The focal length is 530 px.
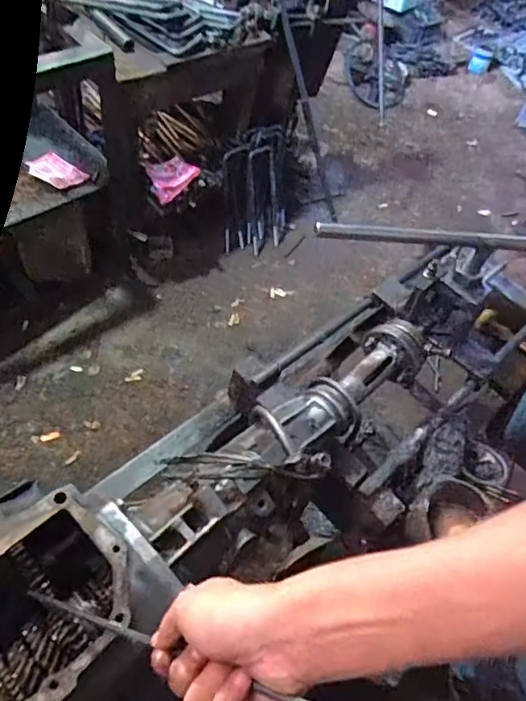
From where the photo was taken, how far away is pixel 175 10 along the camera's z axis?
1.42 m

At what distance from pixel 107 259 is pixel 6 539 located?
1.31 meters

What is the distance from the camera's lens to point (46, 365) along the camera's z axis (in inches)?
60.10

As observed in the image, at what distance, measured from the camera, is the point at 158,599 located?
1.557ft

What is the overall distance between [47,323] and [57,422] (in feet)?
1.13

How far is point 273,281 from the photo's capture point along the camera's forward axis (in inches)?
72.70

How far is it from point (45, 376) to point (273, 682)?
4.398 ft

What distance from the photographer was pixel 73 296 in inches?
65.10

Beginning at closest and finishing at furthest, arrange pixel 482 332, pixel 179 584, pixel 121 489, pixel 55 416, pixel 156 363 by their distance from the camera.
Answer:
pixel 179 584 < pixel 121 489 < pixel 482 332 < pixel 55 416 < pixel 156 363

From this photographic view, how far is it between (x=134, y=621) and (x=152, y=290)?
56.06 inches

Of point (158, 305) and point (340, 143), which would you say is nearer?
point (158, 305)

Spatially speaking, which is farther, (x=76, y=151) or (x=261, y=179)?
(x=261, y=179)

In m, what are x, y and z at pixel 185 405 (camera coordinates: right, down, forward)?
(-0.215, 0.152, 1.476)

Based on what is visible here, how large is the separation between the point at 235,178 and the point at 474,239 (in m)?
1.22

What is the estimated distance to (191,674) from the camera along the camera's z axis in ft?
1.11

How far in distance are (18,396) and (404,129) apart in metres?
2.15

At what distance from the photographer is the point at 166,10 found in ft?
4.64

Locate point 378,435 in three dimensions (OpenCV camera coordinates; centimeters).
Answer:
(28.6, 21.0, 132.3)

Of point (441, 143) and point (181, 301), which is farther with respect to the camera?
point (441, 143)

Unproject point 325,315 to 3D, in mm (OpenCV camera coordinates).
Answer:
(213, -119, 1819)

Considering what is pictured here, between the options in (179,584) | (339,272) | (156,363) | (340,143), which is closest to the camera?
(179,584)

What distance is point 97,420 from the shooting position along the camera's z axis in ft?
4.66

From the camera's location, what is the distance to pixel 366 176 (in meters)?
2.38
